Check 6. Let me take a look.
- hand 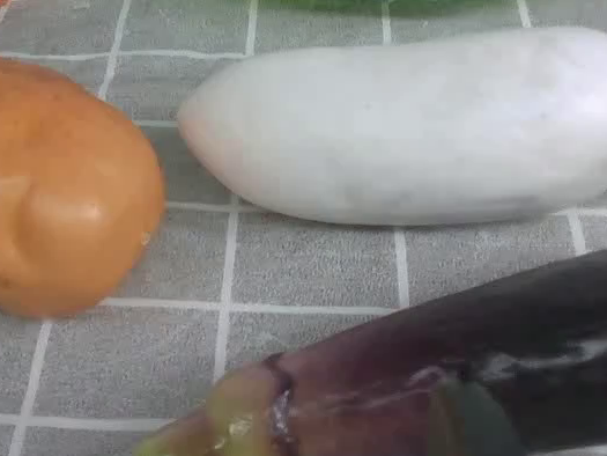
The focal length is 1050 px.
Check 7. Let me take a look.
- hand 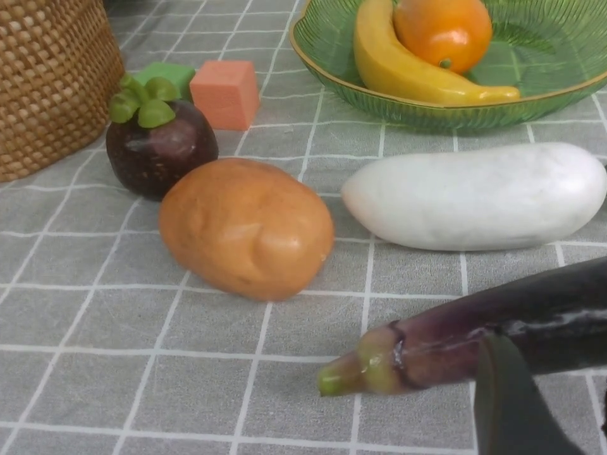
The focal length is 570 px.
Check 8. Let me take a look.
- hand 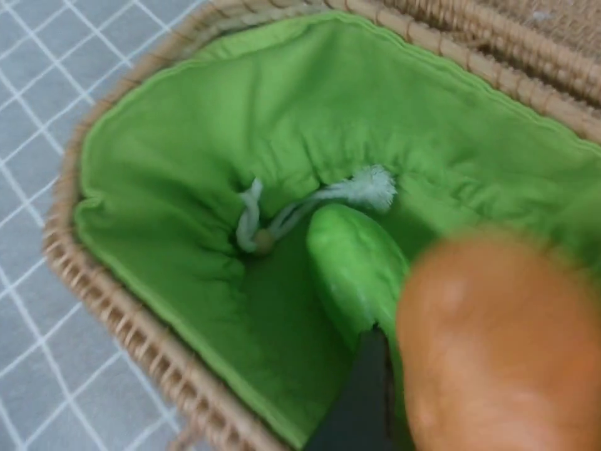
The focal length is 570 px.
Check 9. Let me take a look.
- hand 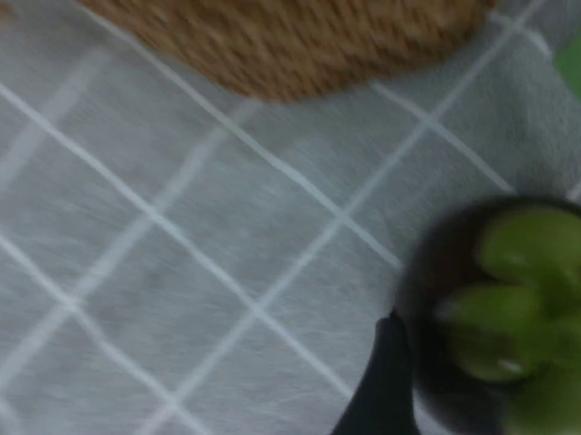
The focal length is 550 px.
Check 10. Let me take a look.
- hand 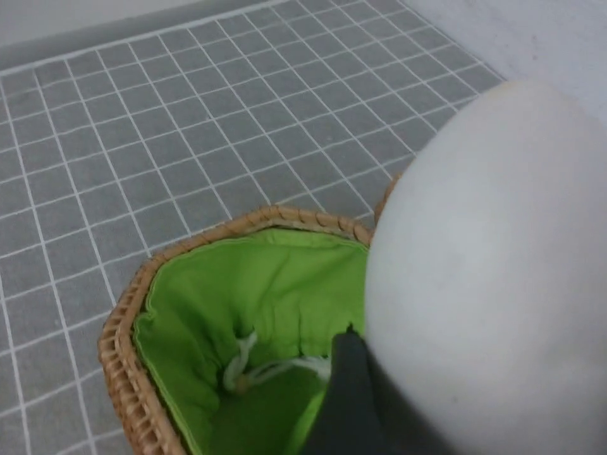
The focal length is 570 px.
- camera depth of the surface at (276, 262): 35.0 cm
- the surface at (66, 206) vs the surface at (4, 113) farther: the surface at (4, 113)
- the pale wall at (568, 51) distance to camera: 57.5 cm
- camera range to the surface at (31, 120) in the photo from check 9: 20.2 cm
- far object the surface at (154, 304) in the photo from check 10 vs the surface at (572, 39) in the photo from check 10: the surface at (572, 39) in the photo from check 10
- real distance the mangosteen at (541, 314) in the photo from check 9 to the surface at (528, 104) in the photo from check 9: 7.9 cm
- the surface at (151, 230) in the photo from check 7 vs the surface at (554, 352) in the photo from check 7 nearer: the surface at (554, 352) in the photo from check 7
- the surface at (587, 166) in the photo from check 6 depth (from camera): 28.1 cm
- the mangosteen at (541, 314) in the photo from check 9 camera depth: 11.6 cm
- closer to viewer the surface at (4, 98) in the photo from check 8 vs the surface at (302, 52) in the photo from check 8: the surface at (302, 52) in the photo from check 8
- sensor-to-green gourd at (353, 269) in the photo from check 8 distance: 27.6 cm
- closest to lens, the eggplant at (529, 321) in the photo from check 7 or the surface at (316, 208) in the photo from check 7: the eggplant at (529, 321) in the photo from check 7
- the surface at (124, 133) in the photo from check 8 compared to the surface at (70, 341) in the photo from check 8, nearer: the surface at (124, 133) in the photo from check 8
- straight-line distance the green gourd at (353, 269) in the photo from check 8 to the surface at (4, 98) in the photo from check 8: 40.5 cm
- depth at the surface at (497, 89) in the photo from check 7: 36.8 cm
